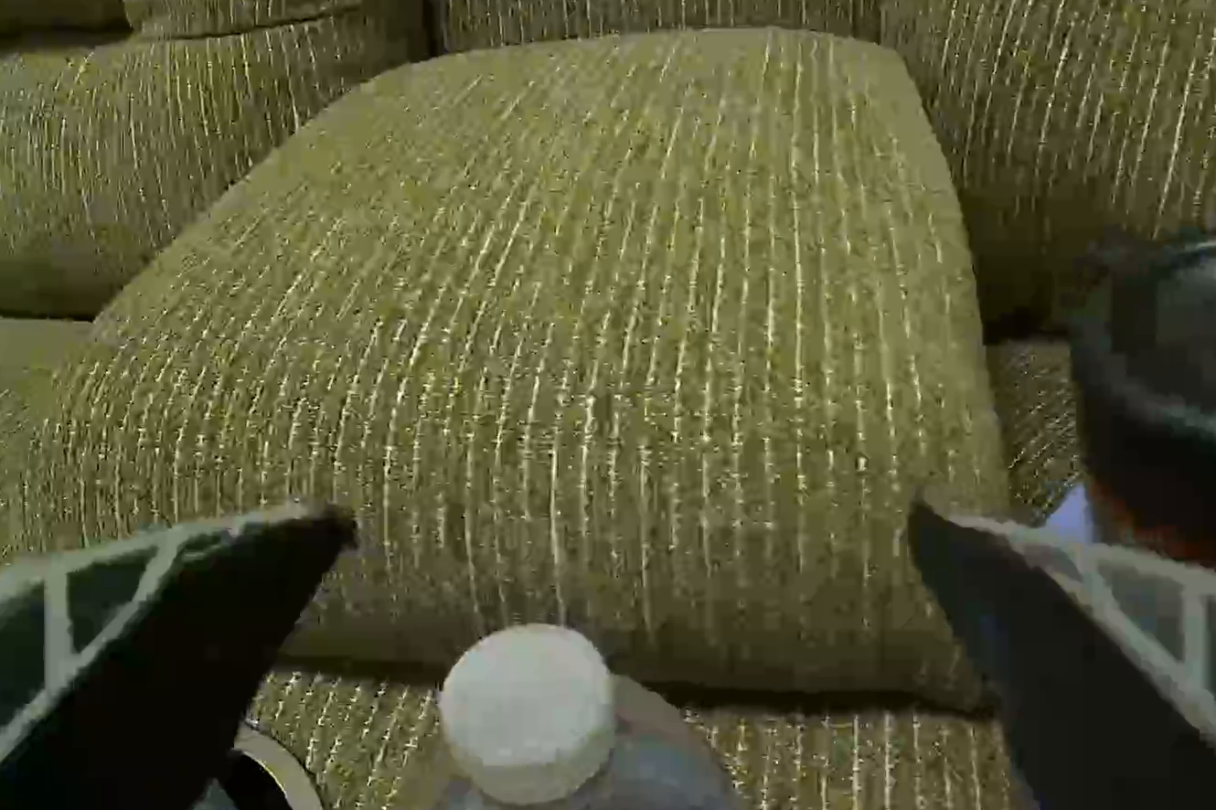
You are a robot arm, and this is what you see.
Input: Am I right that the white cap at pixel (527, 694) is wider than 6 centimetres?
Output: No.
